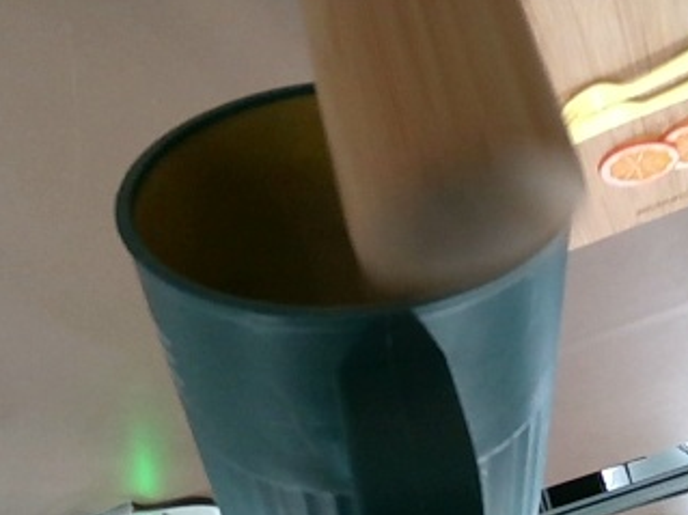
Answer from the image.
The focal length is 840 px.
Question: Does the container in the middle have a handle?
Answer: Yes, it has a dark handle on its side.

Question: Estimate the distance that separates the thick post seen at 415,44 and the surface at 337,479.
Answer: 8.7 cm.

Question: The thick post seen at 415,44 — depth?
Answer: 17.1 cm.

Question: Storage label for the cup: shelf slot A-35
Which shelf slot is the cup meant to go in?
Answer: Slot A-35

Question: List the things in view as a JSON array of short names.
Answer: ["blue-green cup with handle", "light brown wooden-looking piece", "wood-patterned sheet or board with yellow utensil shapes and citrus slices", "green glow", "metallic-looking object at lower right", "brownish surface"]

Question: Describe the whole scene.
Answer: A blue-green cup with a dark handle stands on a plain brownish surface, and a blurry, light brown wooden-looking piece overlaps its opening. At the upper right is part of a wood-patterned sheet or board showing yellow utensil shapes and orange citrus slices. A green glow shows at the lower left, and part of a metallic-looking object is at the lower right.

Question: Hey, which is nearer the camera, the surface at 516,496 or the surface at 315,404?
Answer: The surface at 315,404.

